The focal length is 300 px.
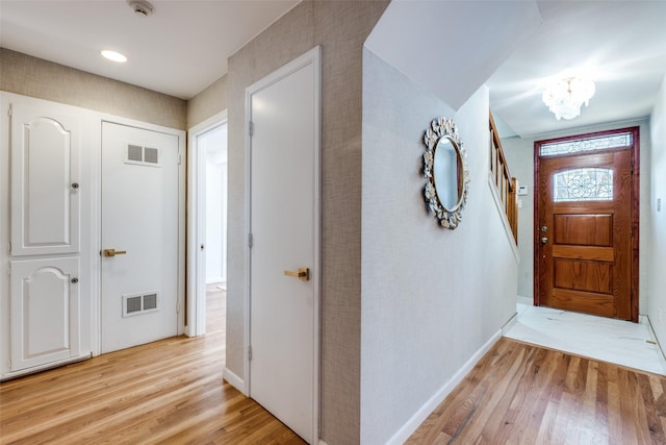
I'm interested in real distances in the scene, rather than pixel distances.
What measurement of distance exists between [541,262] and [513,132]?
1.92 meters

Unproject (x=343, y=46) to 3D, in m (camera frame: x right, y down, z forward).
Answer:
(0.05, -0.85, 1.45)

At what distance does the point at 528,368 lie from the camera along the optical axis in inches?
97.3

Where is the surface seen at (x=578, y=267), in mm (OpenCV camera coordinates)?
(3359, 613, 4137)

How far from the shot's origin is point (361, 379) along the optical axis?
1365 millimetres

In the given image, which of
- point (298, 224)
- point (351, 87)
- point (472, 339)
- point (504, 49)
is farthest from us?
point (472, 339)

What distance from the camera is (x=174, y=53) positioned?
2.28 m

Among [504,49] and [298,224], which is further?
[504,49]

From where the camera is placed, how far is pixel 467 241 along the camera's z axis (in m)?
2.37

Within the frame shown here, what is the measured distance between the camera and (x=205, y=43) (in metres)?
2.13

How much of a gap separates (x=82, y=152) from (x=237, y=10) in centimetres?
183

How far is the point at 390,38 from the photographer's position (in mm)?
1430

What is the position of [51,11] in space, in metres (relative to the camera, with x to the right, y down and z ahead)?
(-1.72, -1.28, 1.84)

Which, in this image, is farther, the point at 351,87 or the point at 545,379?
the point at 545,379

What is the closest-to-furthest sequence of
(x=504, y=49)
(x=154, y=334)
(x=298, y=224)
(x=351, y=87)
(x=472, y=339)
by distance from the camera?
(x=351, y=87), (x=298, y=224), (x=504, y=49), (x=472, y=339), (x=154, y=334)

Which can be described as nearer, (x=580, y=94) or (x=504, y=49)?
(x=504, y=49)

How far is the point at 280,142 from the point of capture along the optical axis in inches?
71.1

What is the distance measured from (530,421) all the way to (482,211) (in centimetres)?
154

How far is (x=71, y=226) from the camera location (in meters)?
2.47

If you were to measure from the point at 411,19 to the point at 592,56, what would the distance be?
6.23 feet

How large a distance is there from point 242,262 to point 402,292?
112 centimetres

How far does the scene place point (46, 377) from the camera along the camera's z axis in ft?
7.52

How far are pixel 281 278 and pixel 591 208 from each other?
172 inches
